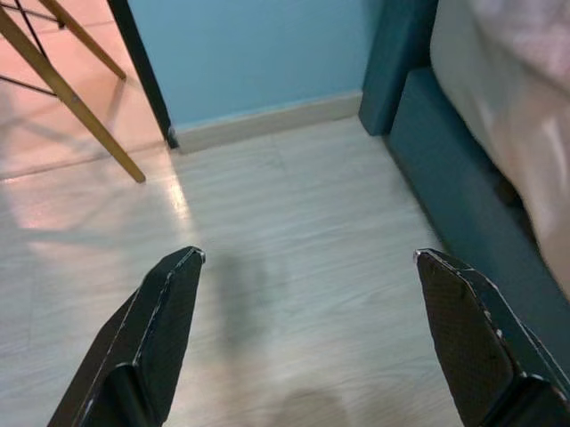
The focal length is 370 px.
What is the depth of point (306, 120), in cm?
84.5
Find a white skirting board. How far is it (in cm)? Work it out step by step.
Position in the image: (216, 133)
Edge pixels: (178, 142), (361, 101)
Size in pixels = sqrt((361 - 178)^2 + (142 - 101)^2) = 188 px
Actual size: about 42.1 cm
Distance from the camera = focal length * actual size / size in pixels = 370 * 42.1 / 188 = 82.9 cm
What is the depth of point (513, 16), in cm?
36.6
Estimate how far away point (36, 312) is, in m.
0.643
